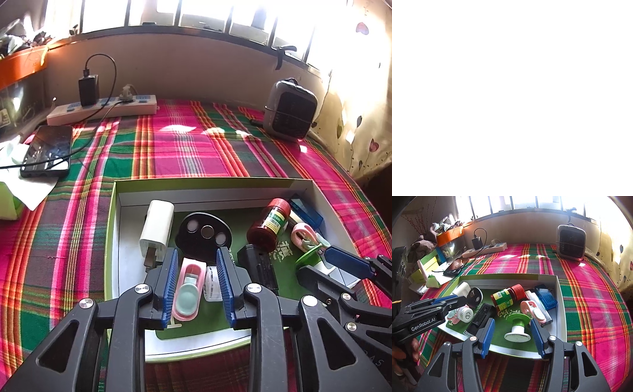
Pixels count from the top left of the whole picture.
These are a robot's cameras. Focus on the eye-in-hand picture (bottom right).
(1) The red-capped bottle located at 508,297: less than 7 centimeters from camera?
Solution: No.
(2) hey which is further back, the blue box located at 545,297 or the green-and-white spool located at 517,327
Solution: Probably the blue box.
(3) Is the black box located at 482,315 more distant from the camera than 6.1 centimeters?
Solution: Yes.
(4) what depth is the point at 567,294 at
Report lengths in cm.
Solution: I'd say 17.4 centimeters.
